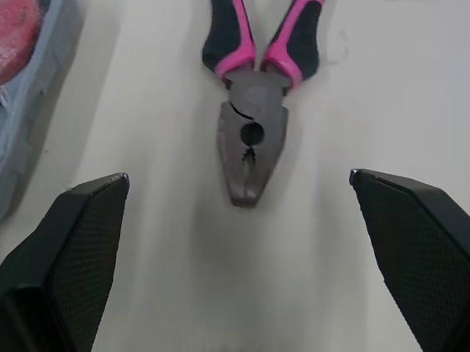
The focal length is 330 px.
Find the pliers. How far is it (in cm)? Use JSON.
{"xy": [256, 129], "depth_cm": 13.3}
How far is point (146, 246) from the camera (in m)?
0.131
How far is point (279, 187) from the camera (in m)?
0.134
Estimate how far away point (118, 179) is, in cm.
9.4
